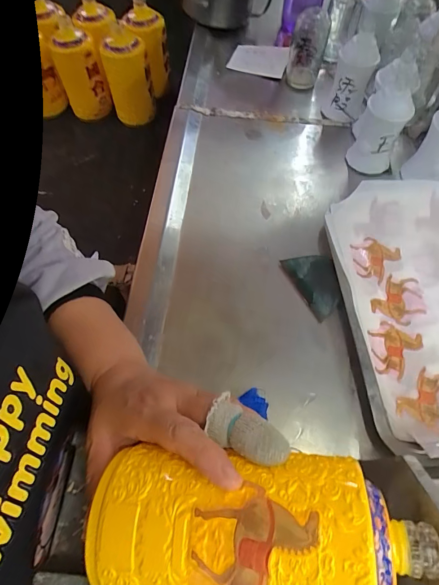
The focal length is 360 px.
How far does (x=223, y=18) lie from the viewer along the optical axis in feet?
2.124

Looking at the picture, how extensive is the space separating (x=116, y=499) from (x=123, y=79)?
0.748 metres

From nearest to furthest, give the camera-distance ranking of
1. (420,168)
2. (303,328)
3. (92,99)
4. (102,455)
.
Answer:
(102,455)
(303,328)
(420,168)
(92,99)

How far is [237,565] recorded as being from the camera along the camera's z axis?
17.9cm

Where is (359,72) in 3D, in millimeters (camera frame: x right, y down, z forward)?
(201, -318, 520)

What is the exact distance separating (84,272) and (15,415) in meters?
0.160

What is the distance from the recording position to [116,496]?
0.682 feet

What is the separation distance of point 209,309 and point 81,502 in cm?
20.9

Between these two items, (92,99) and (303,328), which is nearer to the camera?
(303,328)

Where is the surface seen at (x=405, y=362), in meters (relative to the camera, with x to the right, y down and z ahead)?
(0.191, 0.072, 0.371)

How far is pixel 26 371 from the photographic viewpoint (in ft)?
0.808

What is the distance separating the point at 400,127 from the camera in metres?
0.437

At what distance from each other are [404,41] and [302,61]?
14.5 centimetres

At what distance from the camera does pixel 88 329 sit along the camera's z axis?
0.324 metres

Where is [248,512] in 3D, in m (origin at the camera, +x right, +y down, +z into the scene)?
(0.015, 0.115, 0.189)

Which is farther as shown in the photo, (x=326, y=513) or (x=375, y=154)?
(x=375, y=154)

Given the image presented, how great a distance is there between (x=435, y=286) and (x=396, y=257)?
0.175ft

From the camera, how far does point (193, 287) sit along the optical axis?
0.416 m

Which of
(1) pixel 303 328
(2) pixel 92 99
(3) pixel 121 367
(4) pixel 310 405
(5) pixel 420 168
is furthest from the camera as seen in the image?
(2) pixel 92 99

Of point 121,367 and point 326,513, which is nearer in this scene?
point 326,513

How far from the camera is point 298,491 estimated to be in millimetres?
194

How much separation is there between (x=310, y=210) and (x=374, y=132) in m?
0.132

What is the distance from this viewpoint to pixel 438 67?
1.530 feet
